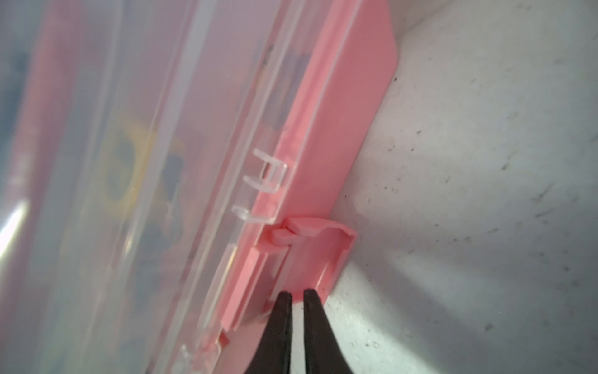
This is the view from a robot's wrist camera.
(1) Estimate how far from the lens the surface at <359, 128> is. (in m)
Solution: Somewhere near 0.119 meters.
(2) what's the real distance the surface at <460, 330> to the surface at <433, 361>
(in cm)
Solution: I get 2.0 centimeters.
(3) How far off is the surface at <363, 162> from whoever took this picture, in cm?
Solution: Close to 12.7 centimeters.
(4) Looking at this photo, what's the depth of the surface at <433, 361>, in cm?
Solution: Looks like 9.9 centimeters.
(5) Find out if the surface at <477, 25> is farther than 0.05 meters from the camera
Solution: yes
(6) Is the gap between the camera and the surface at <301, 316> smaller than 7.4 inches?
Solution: yes
